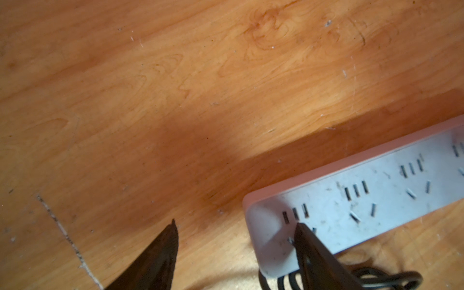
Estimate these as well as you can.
Input: Tell me the horizontal and vertical moves to align the end effector with the power strip at (377, 200). A rough figure will do.
Output: 9 cm to the right and 1 cm up
Input: If I'm looking through this camera, how far away is the power strip at (377, 200)? A rough figure will do.
Output: 10 cm
